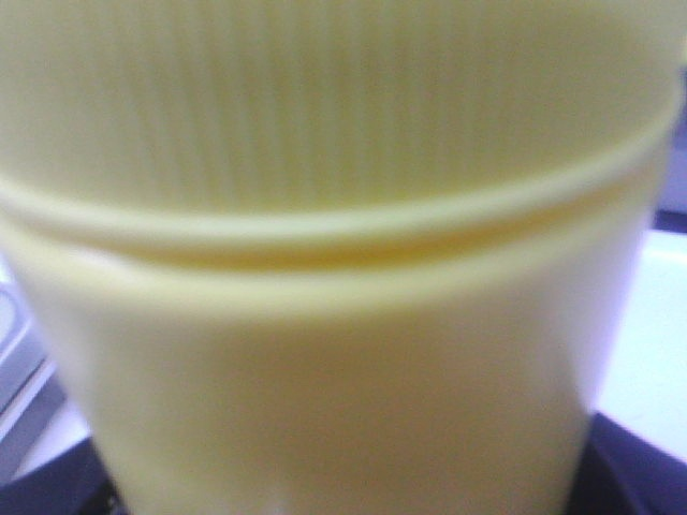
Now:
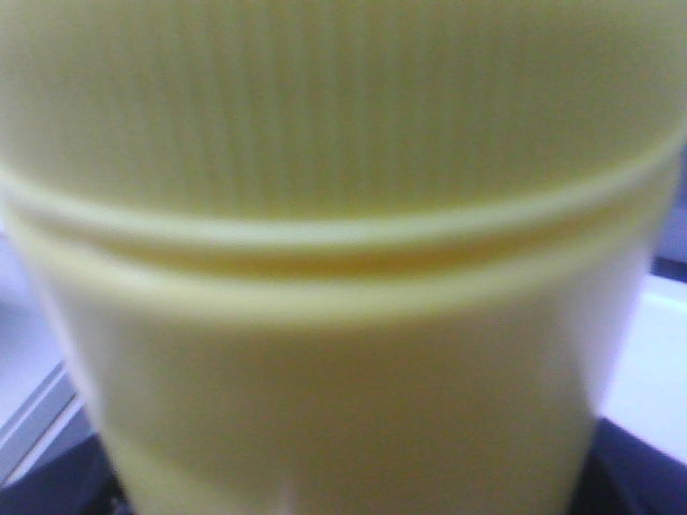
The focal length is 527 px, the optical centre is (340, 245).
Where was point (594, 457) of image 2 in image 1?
on the gripper
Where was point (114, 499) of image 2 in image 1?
on the gripper
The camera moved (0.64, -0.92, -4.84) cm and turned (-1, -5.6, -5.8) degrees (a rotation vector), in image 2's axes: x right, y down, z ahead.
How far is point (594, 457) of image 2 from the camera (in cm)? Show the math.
Same point in image 1: it moves with the camera, so can't triangulate
Estimated depth ≈ 6.5 cm
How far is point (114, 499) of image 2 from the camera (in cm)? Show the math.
Same point in image 1: it moves with the camera, so can't triangulate
Estimated depth ≈ 5.8 cm
